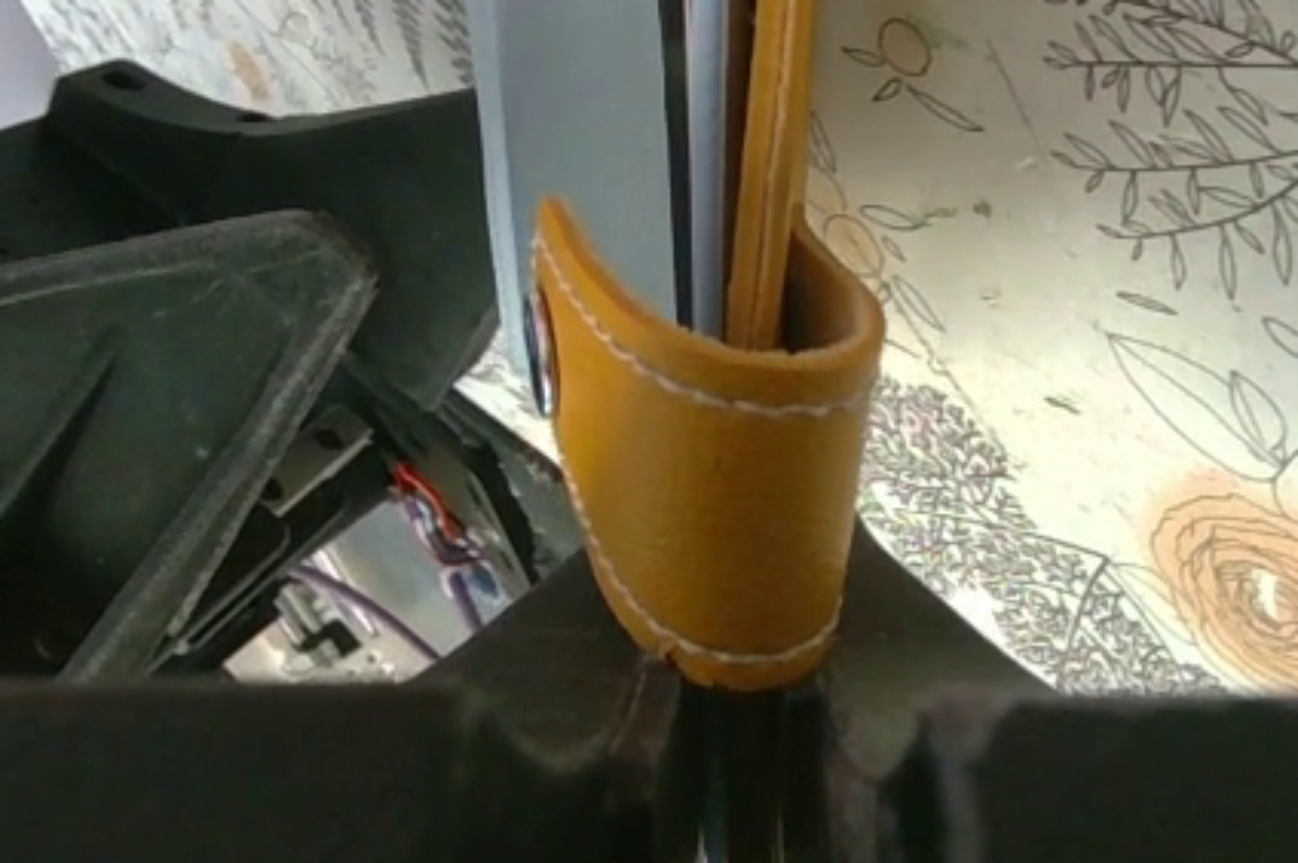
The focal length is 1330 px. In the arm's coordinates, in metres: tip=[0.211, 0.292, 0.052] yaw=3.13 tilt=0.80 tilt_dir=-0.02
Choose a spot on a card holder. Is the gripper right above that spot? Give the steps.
Card holder: at (705, 423)
Spot straight below the gripper: (1007, 232)
Error right in the image ≈ 0.026 m, ignoring height (the point only appears left of the landing spot because of the viewpoint)
Error up in the image ≈ 0.059 m, ignoring height (the point only appears below the landing spot because of the viewpoint)
Image right, in the arm's axes = (cos(yaw), sin(yaw)) = (cos(3.13), sin(3.13)) = (-1.000, 0.012)
Image up, in the arm's axes = (-sin(yaw), cos(yaw)) = (-0.012, -1.000)
Move = error right × image right + error up × image up = 0.026 × (-1.000, 0.012) + 0.059 × (-0.012, -1.000) = (-0.027, -0.059) m
Target = tip + move = (0.211, 0.292) + (-0.027, -0.059) = (0.184, 0.233) m
Distance to move = √((-0.027)² + (-0.059)²) = 0.065 m
Lined up (within 0.02 m)? 0.065 ≥ 0.02, so no
